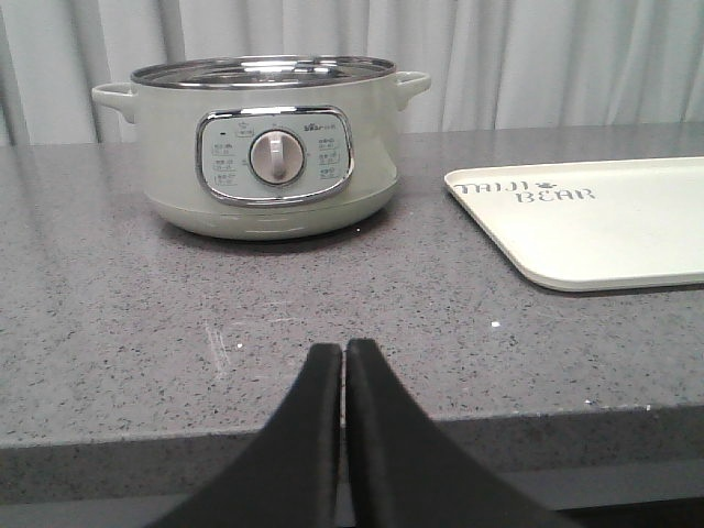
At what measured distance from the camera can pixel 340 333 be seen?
0.338m

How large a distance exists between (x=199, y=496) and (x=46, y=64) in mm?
877

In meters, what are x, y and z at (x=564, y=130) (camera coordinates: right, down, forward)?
(0.346, -0.170, 0.842)

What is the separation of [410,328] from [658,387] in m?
0.135

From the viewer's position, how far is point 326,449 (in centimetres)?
7.7

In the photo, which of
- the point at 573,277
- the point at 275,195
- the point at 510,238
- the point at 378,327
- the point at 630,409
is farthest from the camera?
the point at 510,238

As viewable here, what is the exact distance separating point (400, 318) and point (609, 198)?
0.994 feet

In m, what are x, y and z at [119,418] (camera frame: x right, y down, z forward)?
(-0.109, 0.089, 0.274)

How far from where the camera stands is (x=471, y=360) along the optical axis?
31.1cm

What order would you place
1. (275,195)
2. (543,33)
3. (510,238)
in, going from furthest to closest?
(543,33), (510,238), (275,195)

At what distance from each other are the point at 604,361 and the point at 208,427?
8.52 inches

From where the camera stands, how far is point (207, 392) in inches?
11.44

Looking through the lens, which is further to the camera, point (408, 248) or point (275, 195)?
point (408, 248)

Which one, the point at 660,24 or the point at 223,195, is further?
the point at 660,24

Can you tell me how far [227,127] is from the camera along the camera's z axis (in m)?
0.396

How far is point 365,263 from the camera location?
42.7cm

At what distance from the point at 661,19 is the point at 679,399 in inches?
30.27

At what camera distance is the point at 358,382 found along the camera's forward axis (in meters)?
0.098

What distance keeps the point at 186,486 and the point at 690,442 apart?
10.17 inches

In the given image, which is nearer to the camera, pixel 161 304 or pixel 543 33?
pixel 161 304

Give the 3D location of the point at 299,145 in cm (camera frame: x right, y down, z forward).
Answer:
(-2.9, -7.0, 40.2)

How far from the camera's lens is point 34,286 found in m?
0.408

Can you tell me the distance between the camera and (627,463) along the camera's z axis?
0.287 meters
